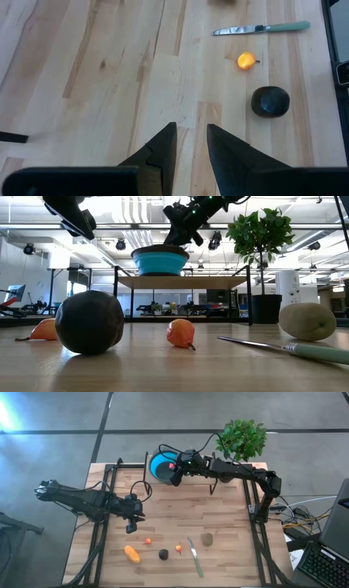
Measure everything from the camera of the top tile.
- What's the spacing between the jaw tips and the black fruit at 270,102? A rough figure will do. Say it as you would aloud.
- Eight inches.
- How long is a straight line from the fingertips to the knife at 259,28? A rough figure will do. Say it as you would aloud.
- Fourteen inches.
